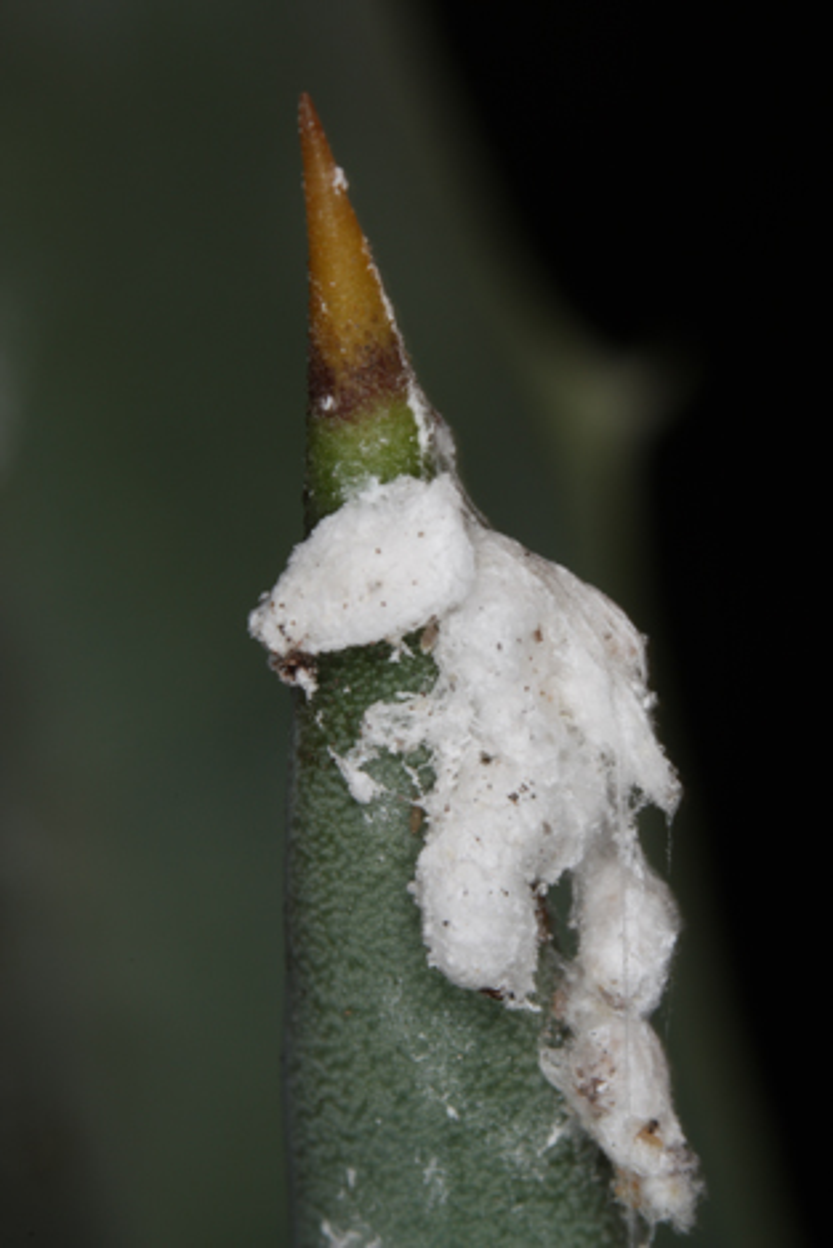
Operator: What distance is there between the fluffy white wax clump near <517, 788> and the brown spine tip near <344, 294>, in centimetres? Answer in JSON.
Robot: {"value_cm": 0.7}
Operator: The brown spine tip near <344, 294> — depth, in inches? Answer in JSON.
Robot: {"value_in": 1.0}
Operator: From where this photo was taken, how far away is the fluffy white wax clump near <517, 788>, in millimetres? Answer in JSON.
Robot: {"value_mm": 27}
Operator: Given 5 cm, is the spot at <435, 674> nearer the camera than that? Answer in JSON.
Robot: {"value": true}
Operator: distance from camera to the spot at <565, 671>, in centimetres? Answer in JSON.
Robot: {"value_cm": 2.8}
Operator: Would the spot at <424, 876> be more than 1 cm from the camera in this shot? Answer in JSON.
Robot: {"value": true}
